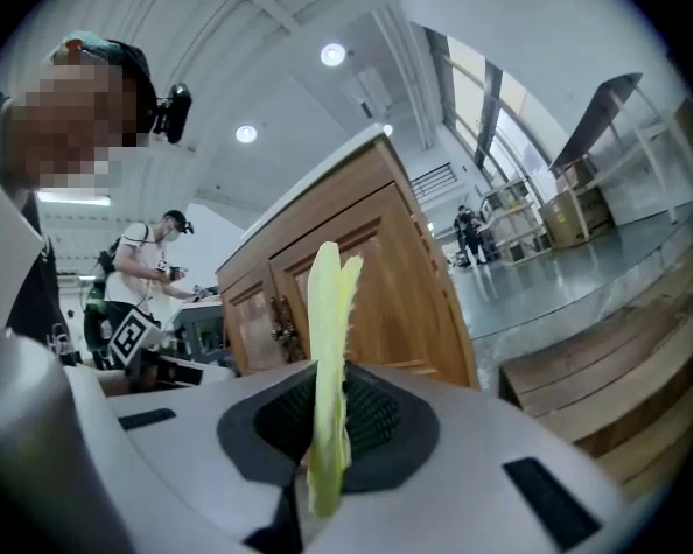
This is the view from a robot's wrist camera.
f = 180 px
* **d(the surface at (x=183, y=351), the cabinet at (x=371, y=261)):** 69 inches
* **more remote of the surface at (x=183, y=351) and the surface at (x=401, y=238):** the surface at (x=183, y=351)
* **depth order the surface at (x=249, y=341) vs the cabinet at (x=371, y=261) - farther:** the surface at (x=249, y=341)
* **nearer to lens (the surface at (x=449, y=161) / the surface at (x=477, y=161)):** the surface at (x=477, y=161)
